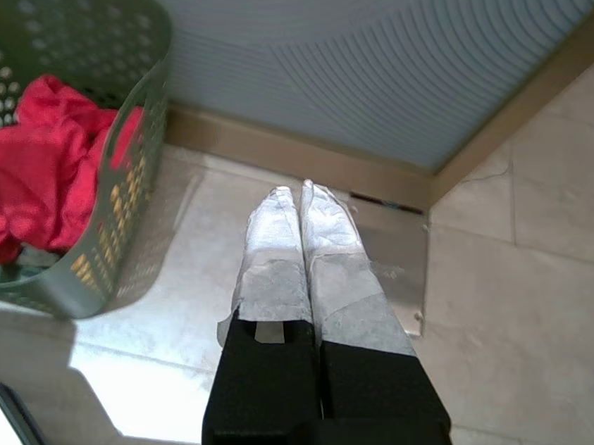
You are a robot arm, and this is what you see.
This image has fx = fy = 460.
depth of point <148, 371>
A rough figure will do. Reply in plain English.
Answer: In camera coordinates, point <148, 371> has a depth of 70 cm.
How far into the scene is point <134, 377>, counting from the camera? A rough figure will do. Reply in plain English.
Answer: Along the camera's viewing axis, point <134, 377> is 69 cm out.
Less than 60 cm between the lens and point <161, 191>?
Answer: nope
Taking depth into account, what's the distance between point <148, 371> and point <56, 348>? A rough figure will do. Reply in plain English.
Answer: From point <148, 371> to point <56, 348> it is 15 cm.
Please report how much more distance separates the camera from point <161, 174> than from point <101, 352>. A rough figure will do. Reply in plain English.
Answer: Along the optical axis, point <161, 174> is offset behind point <101, 352> by 12 cm.
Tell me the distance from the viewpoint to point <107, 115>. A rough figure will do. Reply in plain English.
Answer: Measured from the camera, point <107, 115> is 62 cm away.
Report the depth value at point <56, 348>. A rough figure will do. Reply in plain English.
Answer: The photo places point <56, 348> at a depth of 68 cm.
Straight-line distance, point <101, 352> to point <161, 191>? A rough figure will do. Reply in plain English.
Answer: A straight line from point <101, 352> to point <161, 191> would be 29 cm long.
